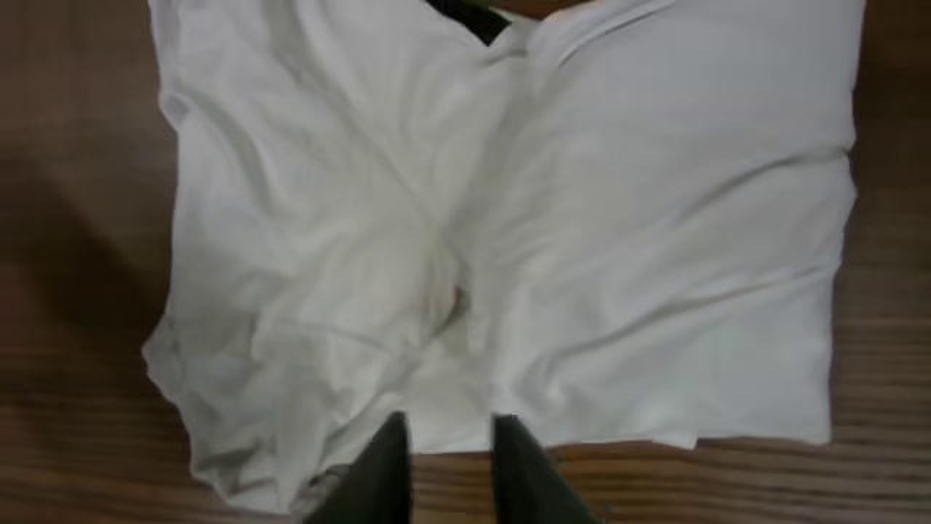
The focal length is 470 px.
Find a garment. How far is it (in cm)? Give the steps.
Position in the image: (509, 219)
Edge pixels: (172, 262), (840, 262)
Apparent span = 840 − 172 = 668 px
Actual span ≈ 32.8 cm
Distance = focal length × actual span / apparent span = 470 × 32.8 / 668 = 23.1 cm
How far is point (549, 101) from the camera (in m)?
0.206
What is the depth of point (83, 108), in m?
0.295
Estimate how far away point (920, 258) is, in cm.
21.3
